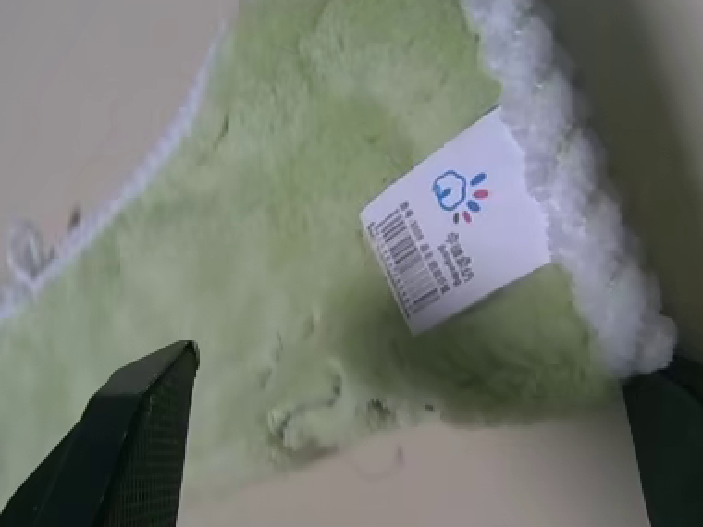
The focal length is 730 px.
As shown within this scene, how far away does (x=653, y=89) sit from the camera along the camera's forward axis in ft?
0.495

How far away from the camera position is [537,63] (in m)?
0.131

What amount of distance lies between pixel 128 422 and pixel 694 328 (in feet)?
0.349

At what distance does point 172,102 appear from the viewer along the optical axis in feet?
0.904

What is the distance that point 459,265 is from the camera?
0.141m

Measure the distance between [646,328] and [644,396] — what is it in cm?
1.2

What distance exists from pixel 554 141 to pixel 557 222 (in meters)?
0.014

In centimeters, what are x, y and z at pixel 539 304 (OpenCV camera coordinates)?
(3.3, 0.7, 13.0)

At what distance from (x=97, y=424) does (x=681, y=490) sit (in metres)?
0.084

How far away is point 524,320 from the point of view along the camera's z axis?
0.133 metres

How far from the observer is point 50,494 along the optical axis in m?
0.088

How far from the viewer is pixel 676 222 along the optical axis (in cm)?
14.5

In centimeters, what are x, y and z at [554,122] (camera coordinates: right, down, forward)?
(3.5, -2.4, 12.8)

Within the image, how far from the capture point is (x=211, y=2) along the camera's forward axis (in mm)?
264

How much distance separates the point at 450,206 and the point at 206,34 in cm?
15.9

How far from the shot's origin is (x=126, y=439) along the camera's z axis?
0.096 meters

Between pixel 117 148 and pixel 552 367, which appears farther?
pixel 117 148

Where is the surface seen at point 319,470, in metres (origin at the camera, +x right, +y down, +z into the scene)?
(-0.010, 0.064, 0.220)
